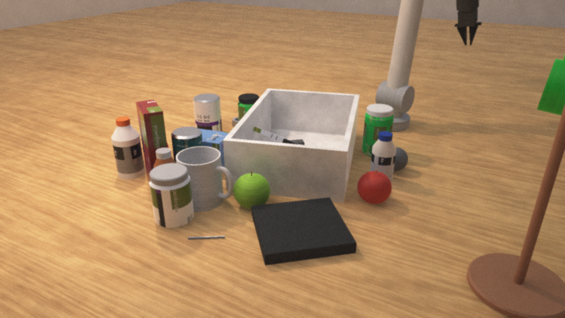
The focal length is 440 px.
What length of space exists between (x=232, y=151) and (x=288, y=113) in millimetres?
373

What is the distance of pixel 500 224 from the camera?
0.855 meters

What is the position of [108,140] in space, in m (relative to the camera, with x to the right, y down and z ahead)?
(-0.483, -0.052, 1.223)

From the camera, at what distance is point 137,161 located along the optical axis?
1012mm

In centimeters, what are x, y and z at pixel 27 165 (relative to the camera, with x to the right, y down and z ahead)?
(-62.8, 1.6, 108.2)

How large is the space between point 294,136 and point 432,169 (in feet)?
1.263

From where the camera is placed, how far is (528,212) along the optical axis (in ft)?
2.926

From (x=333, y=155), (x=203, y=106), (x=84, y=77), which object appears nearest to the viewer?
(x=333, y=155)

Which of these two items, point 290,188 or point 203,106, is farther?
point 203,106

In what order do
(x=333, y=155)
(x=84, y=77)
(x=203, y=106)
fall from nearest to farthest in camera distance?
1. (x=333, y=155)
2. (x=203, y=106)
3. (x=84, y=77)

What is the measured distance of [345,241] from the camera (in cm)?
76.8

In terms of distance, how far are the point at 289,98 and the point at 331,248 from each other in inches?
23.09

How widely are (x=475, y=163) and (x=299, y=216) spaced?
0.526 metres

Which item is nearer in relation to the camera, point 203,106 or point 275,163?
point 275,163

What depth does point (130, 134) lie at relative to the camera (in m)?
0.985

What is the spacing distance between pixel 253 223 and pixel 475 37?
2.272 meters

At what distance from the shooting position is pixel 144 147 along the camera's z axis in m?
0.966

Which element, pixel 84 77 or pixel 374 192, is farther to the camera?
pixel 84 77

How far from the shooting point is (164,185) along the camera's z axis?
31.39 inches

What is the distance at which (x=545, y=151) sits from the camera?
3.795 feet

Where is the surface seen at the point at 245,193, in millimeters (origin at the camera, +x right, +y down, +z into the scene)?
(-73, 68, 866)

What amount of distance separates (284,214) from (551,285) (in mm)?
454

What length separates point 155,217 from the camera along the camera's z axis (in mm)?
842
